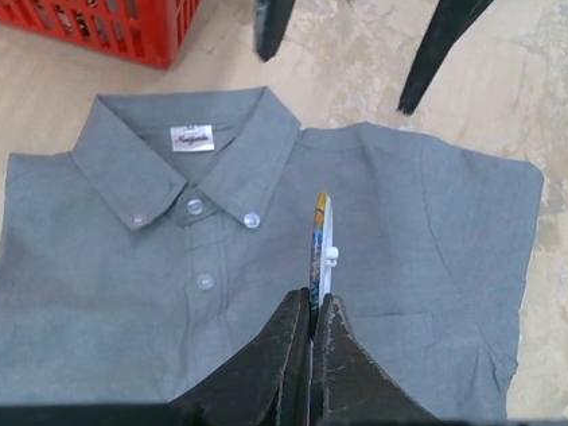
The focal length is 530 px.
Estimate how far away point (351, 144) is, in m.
0.442
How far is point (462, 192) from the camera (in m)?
0.441
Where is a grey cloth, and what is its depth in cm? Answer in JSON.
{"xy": [129, 285], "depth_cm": 37.0}
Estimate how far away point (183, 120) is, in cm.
42.3
